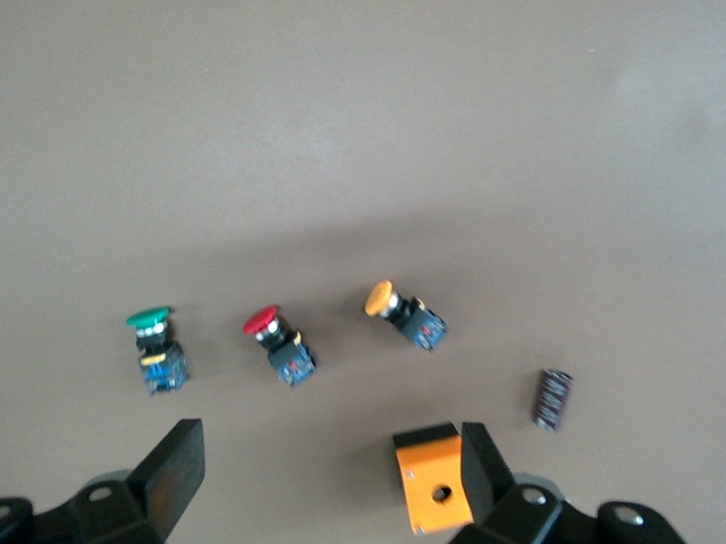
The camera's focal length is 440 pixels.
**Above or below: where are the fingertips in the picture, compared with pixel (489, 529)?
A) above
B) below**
A

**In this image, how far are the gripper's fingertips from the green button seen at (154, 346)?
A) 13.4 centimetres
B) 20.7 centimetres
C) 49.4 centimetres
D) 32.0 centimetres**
D

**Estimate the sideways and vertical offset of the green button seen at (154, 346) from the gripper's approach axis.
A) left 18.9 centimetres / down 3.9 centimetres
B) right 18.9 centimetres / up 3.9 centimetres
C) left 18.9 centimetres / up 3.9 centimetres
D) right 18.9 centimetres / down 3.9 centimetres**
A

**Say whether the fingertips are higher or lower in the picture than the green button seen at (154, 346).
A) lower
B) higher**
A

